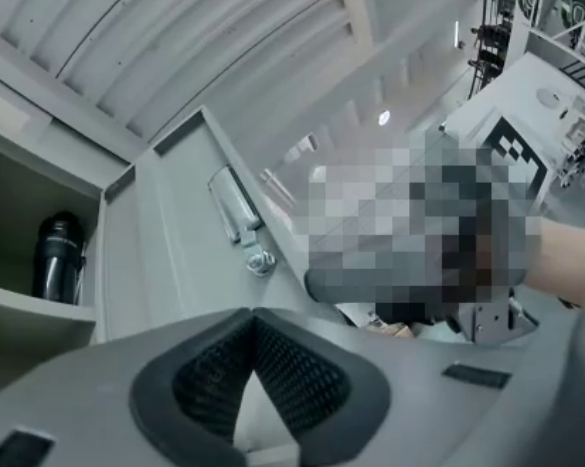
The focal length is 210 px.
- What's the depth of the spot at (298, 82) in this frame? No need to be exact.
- approx. 56 inches
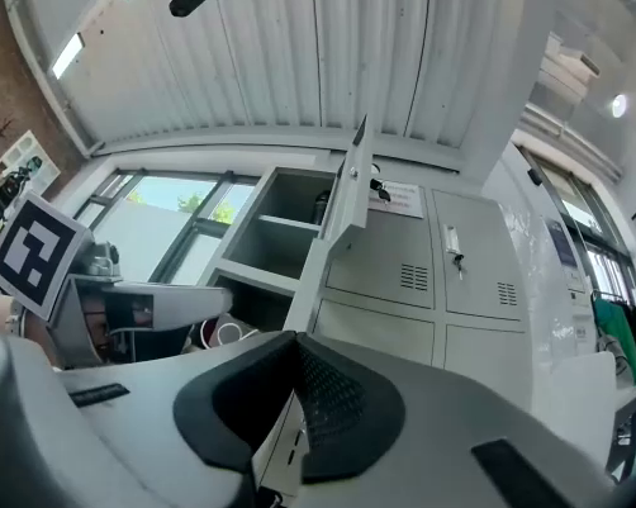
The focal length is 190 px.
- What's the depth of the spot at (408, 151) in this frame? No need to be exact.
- approx. 52 inches
